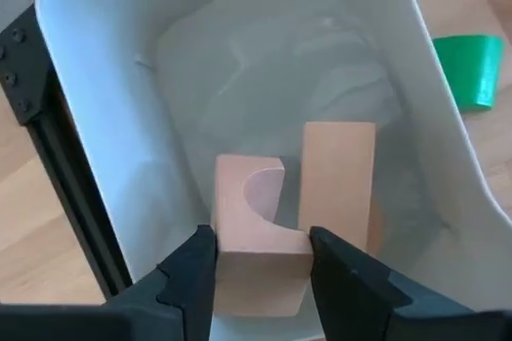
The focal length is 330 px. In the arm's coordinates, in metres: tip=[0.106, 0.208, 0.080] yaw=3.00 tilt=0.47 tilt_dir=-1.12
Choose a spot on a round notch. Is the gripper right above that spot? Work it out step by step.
Round notch: at (256, 230)
Going straight down, the gripper lands at: (264, 245)
Gap right in the picture ≈ -0.002 m
Gap up in the picture ≈ 0.005 m
Picture right, in the arm's axes = (cos(yaw), sin(yaw)) = (cos(3.00), sin(3.00)) = (-0.990, 0.141)
Picture up, in the arm's axes = (-sin(yaw), cos(yaw)) = (-0.141, -0.990)
Move = gap right × picture right + gap up × picture up = -0.002 × (-0.990, 0.141) + 0.005 × (-0.141, -0.990) = (0.001, -0.005) m
New position = tip + move = (0.106, 0.208) + (0.001, -0.005) = (0.107, 0.203) m
Length of the move = √(0.001² + (-0.005)²) = 0.005 m
Lined up (within 0.02 m)? 0.005 < 0.02, so yes
